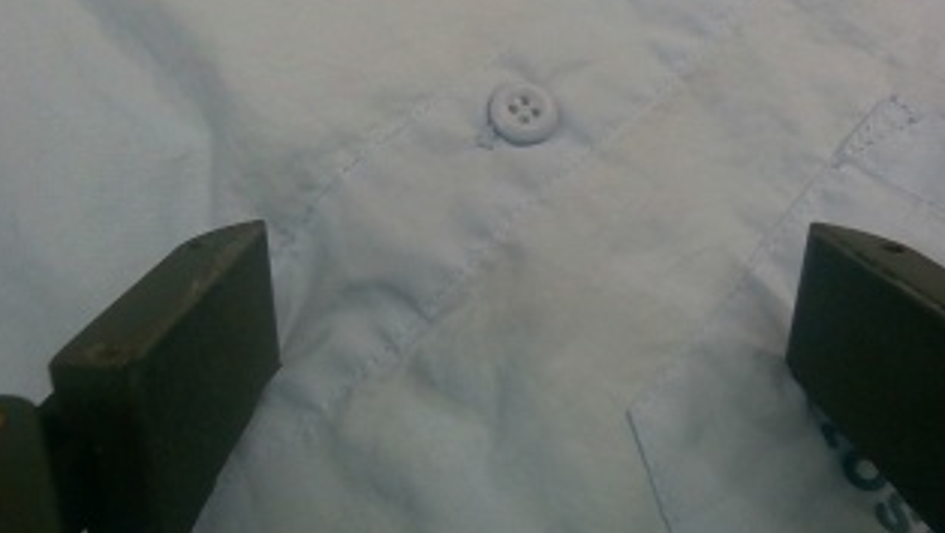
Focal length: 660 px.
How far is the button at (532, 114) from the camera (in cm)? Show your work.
Physical size ≈ 1.3 cm
Endpoints: (489, 114), (558, 114)
Size in pixels = 558 − 489 = 69 px
Distance from the camera = focal length × physical size ÷ size in pixels = 660 × 1.3 ÷ 69 = 12.4 cm
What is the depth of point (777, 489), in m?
0.091
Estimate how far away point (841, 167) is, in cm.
12.0
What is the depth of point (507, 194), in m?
0.113
